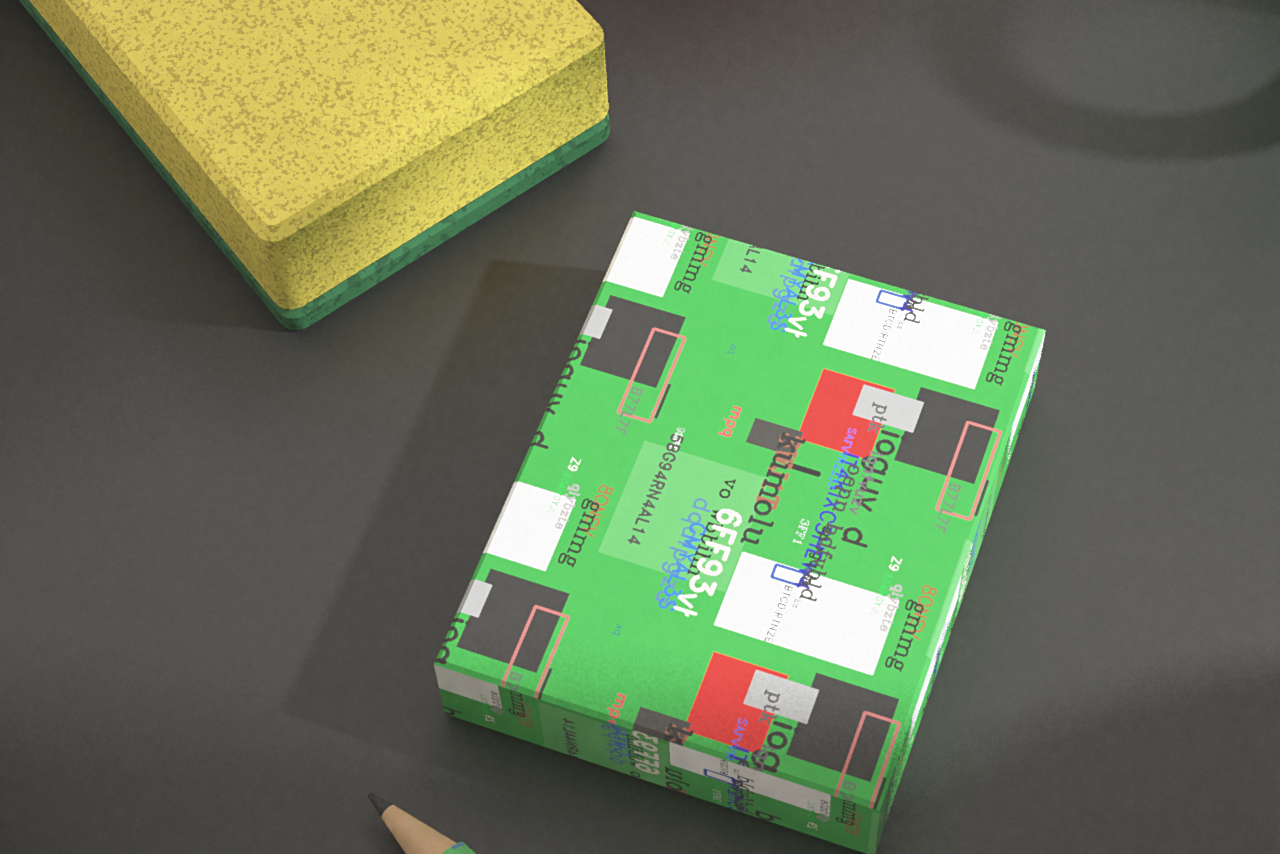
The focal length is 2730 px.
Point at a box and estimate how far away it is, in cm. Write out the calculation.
Position in the image: (744, 530)
Edge pixels: (647, 780), (823, 266)
Span in pixels = √((823 − 647)² + (780 − 266)²) = 543 px
True span ≈ 9.4 cm
Depth = focal length × true span ÷ span in pixels = 2730 × 9.4 ÷ 543 = 47.3 cm
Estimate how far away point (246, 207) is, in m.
0.47
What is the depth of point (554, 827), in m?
0.44
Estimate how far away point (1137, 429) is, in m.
0.48
